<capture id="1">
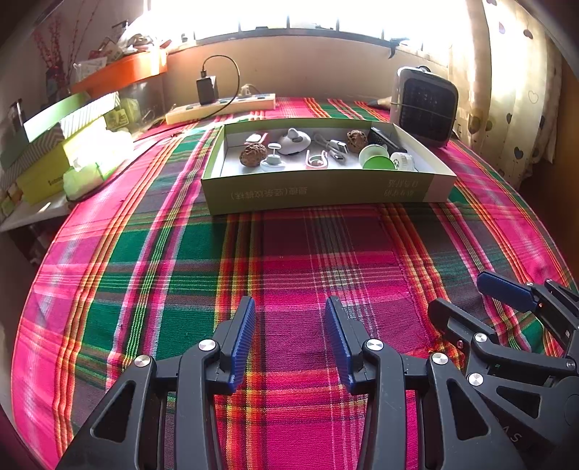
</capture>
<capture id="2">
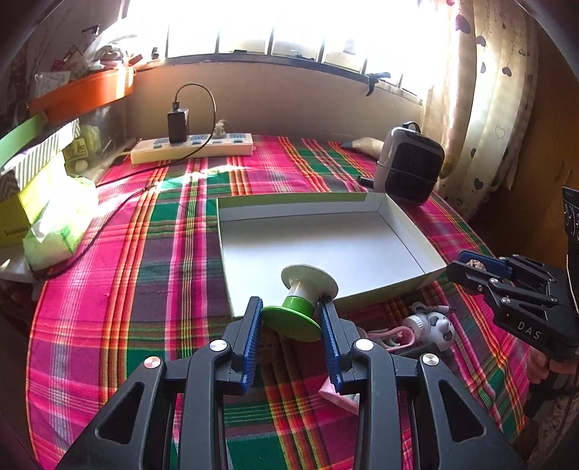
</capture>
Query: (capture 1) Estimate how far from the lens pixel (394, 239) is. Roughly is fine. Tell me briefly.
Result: Maybe 16 cm.
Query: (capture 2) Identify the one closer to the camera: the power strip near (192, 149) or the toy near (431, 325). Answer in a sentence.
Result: The closer one is the toy.
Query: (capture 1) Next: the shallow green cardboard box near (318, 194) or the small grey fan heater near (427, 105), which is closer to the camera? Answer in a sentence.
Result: The closer one is the shallow green cardboard box.
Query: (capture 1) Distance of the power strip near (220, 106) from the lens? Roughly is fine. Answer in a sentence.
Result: It's roughly 39 cm from the lens.
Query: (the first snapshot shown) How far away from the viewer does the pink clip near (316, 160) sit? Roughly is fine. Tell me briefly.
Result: About 21 cm from the camera.
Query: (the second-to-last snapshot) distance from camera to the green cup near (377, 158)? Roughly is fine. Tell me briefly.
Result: 19 cm.
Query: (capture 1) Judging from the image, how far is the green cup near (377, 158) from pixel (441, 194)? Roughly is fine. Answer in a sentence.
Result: They're about 8 cm apart.
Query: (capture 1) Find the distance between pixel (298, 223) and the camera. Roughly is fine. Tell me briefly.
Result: Somewhere near 17 cm.
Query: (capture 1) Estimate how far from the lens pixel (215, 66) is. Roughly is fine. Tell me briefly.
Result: Looks like 46 cm.
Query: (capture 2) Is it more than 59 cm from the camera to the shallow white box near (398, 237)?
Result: no
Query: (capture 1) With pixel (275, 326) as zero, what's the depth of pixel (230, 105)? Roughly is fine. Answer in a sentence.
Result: That's about 27 cm.
